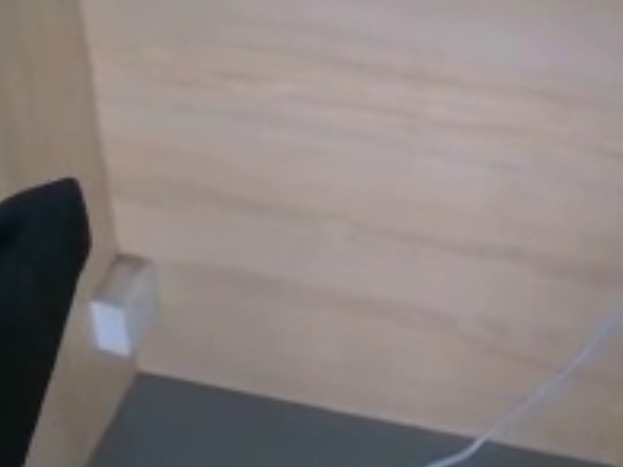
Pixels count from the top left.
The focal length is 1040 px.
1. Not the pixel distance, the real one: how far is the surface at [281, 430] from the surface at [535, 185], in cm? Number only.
46.8
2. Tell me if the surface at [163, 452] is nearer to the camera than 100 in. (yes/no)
yes
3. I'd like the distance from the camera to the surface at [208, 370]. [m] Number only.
1.312
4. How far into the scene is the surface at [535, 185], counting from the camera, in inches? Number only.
39.5
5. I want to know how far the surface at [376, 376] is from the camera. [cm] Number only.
124.3
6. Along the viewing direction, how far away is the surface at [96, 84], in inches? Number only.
41.4
